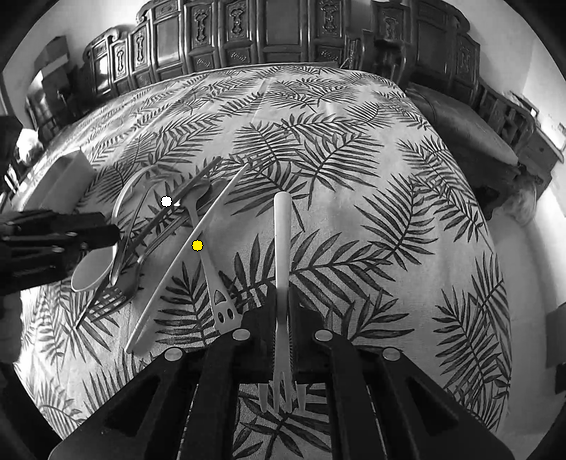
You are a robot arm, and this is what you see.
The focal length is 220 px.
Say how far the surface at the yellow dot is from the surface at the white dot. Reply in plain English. My estimate is 7.1cm.
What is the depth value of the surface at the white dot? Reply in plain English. I'd estimate 19.6cm.
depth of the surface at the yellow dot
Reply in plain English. 16.6cm.
